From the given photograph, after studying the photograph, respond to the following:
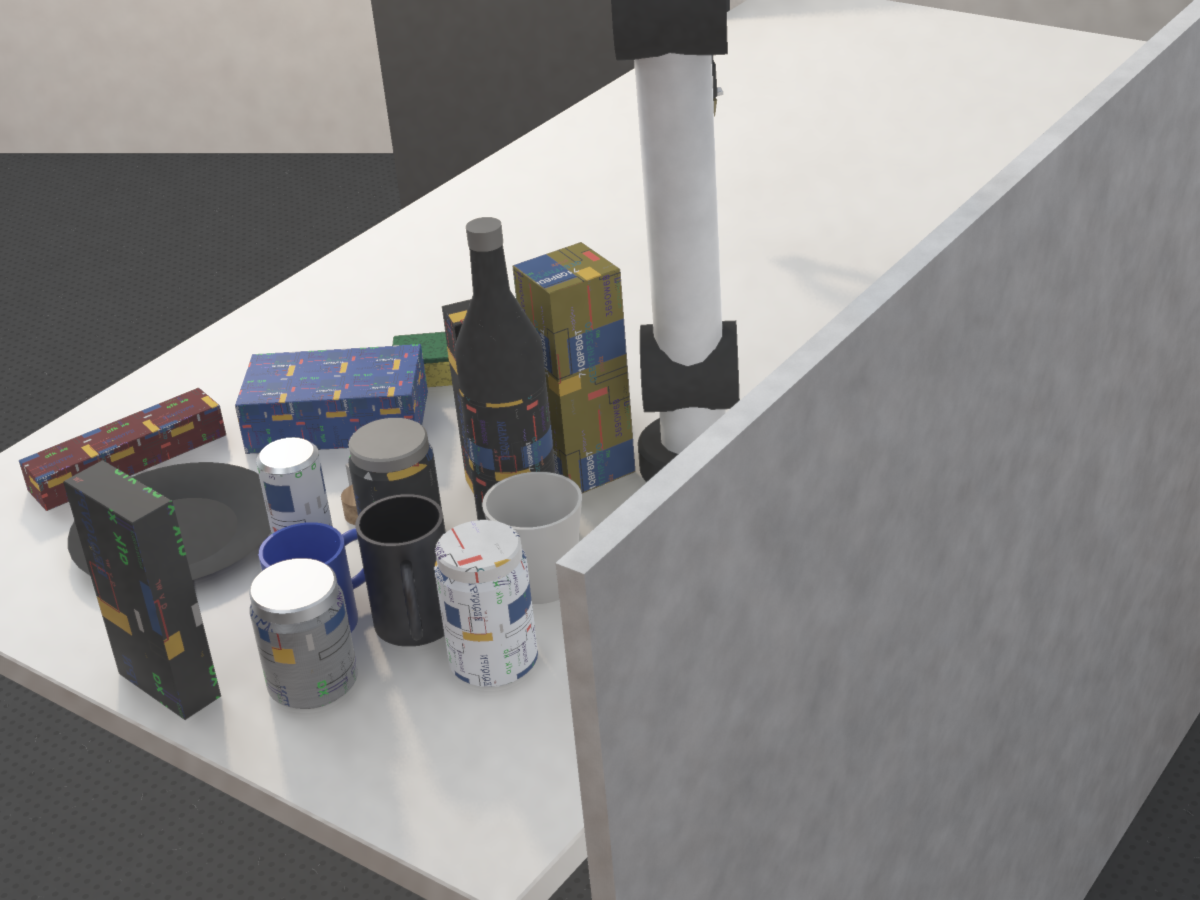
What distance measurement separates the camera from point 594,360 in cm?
160.5

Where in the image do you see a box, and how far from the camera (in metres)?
(582, 360), 1.598 metres

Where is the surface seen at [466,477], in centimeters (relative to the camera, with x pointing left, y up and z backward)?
(12.7, -2.6, -169.5)

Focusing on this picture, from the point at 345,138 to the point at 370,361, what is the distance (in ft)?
8.317

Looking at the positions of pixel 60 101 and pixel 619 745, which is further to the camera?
pixel 60 101

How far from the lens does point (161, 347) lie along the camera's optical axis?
350.8cm

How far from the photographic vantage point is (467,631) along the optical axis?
1.414 metres

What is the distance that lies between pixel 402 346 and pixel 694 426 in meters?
0.348

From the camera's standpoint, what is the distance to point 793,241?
6.773 feet

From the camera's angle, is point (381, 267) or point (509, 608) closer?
point (509, 608)

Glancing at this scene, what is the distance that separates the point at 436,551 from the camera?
55.40 inches

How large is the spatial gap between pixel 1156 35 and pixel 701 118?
449 mm

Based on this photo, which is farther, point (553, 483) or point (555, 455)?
point (555, 455)

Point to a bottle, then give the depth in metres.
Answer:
(500, 372), 1.512 metres

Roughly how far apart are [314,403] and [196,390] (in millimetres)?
150

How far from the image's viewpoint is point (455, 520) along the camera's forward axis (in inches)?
64.94

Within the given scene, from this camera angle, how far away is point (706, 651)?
1144 mm

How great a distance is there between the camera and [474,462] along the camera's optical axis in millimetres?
1581

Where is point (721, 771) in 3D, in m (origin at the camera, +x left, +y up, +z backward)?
(-0.083, -0.218, -1.213)
